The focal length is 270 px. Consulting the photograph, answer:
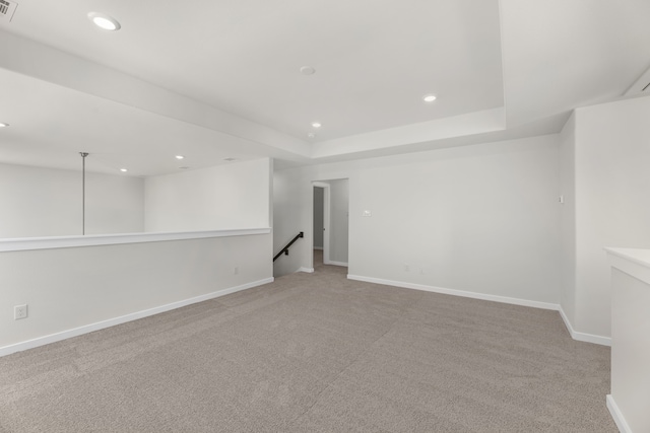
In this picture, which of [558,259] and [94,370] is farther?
[558,259]

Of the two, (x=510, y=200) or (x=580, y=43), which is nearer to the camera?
(x=580, y=43)

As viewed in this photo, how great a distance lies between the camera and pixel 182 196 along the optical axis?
6.99 meters

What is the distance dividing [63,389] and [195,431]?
3.94 feet

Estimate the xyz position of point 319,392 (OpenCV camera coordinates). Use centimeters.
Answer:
(-4, 128, 197)

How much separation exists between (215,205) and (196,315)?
3189mm

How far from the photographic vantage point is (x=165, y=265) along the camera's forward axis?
370 cm

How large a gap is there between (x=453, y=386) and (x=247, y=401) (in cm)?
152

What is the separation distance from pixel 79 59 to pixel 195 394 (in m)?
3.00

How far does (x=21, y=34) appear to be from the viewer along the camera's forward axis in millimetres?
2092

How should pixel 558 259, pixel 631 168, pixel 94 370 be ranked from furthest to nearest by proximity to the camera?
pixel 558 259
pixel 631 168
pixel 94 370

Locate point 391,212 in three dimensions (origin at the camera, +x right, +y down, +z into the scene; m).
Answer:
(1.24, -0.08, 5.07)

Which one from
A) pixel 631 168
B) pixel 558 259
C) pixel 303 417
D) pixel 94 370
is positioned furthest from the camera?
pixel 558 259

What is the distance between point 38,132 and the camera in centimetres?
362

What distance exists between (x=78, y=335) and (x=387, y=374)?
126 inches

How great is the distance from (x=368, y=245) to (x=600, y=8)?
4295 millimetres

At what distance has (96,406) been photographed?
1.82 meters

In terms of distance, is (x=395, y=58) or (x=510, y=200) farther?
(x=510, y=200)

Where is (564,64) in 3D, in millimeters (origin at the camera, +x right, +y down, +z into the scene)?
(1789, -1139, 2031)

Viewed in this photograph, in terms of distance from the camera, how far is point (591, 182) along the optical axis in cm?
284

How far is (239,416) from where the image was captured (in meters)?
1.74

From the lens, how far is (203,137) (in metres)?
3.88

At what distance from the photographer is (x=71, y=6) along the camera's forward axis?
1.83 metres
